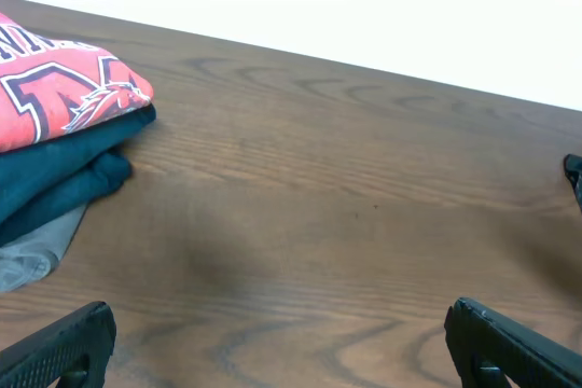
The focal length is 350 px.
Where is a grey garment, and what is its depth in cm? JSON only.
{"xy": [22, 259], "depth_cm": 32.4}
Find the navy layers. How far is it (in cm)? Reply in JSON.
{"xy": [22, 178], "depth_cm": 28.6}
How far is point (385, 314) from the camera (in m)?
0.402
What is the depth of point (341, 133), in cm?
58.0
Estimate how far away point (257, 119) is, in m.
0.552
